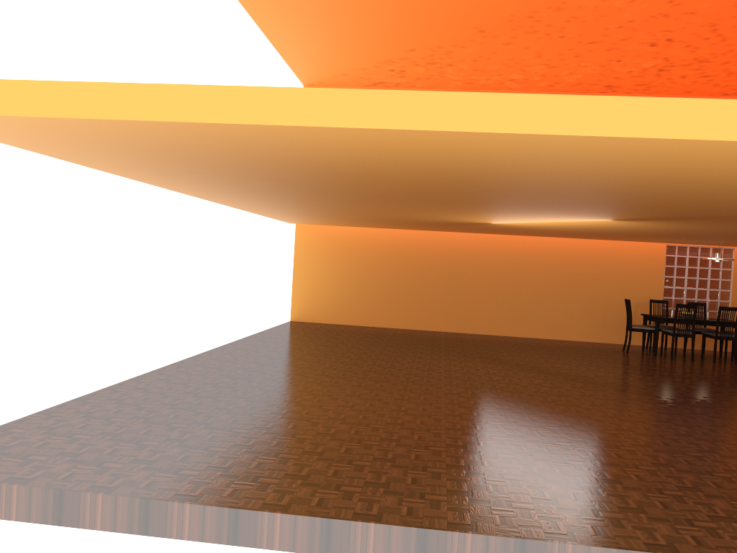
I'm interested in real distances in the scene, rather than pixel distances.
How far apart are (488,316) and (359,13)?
5473 mm

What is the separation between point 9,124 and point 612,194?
3774mm

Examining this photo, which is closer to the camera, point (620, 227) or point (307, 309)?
point (620, 227)

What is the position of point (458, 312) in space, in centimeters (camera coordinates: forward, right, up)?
(1106, 155, -63)

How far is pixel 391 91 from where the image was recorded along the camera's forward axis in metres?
2.75

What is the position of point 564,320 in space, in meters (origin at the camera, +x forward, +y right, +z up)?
(10.86, 3.34, -0.74)

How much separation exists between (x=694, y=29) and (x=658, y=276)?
4274mm

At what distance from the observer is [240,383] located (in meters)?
5.64

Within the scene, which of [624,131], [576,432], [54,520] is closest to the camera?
[624,131]

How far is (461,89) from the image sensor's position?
36.1 ft

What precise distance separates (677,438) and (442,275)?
21.9 feet

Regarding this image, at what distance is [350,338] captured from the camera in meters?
9.42

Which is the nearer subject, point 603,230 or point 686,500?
point 686,500

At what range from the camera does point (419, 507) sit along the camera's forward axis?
3002 mm

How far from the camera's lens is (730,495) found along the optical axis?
3421 millimetres

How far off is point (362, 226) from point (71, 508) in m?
7.92

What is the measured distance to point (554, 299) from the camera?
10.9 metres

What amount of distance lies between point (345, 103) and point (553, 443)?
273 cm

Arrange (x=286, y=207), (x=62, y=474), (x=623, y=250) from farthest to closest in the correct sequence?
(x=623, y=250) > (x=286, y=207) > (x=62, y=474)

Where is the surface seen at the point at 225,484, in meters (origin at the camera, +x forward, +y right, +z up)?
(3.15, -0.70, -1.03)

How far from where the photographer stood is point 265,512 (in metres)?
2.84

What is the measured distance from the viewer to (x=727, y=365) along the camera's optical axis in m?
8.81

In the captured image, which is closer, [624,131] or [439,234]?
[624,131]
